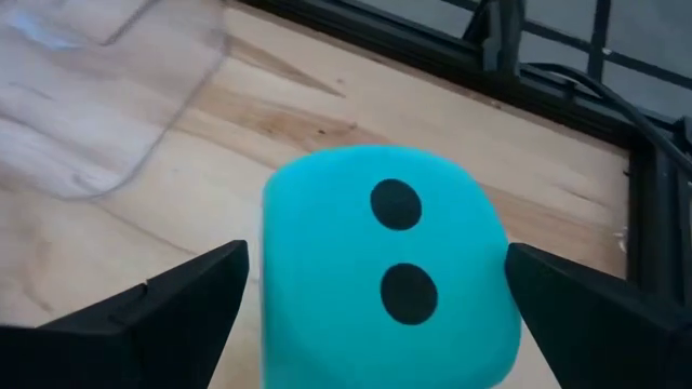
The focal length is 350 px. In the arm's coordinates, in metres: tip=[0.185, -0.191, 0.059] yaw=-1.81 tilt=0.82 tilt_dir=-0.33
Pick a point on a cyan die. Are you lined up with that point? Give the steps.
Cyan die: pixel (393, 314)
Going straight down, the gripper lands at: (380, 256)
Gap right in the picture ≈ 0.002 m
Gap up in the picture ≈ -0.018 m
Picture right, in the arm's axes = (cos(yaw), sin(yaw)) = (cos(-1.81), sin(-1.81)) = (-0.237, -0.972)
Picture up, in the arm's axes = (-sin(yaw), cos(yaw)) = (0.972, -0.237)
Move = gap right × picture right + gap up × picture up = 0.002 × (-0.237, -0.972) + (-0.018) × (0.972, -0.237) = (-0.018, 0.002) m
Target = tip + move = (0.185, -0.191) + (-0.018, 0.002) = (0.167, -0.189) m
Length of the move = √((-0.018)² + 0.002²) = 0.018 m
Lined up (within 0.02 m)? 0.018 < 0.02, so yes
